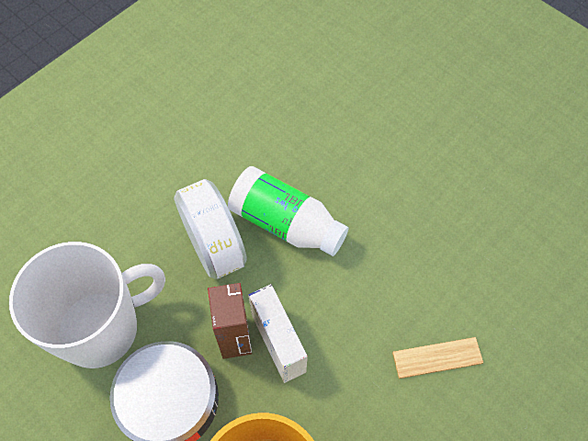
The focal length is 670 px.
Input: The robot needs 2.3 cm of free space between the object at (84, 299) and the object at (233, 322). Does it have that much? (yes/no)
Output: yes
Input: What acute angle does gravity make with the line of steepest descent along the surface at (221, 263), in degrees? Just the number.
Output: 18
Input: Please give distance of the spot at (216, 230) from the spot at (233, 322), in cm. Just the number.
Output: 8.4
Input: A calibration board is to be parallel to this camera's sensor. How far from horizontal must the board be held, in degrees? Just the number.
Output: 26
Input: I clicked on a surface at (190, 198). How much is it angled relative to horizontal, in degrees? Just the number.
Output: 20
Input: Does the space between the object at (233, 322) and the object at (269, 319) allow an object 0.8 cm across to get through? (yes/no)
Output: no
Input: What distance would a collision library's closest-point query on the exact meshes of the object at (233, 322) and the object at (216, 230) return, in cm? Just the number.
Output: 2.8
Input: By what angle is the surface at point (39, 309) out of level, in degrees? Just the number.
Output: 85
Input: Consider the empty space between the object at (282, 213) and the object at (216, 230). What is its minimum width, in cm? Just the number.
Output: 0.8
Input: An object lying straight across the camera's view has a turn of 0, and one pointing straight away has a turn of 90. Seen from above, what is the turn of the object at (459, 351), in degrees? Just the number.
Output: 10
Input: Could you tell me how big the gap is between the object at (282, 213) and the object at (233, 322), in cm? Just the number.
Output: 7.6
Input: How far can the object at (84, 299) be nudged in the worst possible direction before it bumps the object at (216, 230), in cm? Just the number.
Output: 3.5
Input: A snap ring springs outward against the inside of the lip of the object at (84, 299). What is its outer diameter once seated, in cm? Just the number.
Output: 8.1
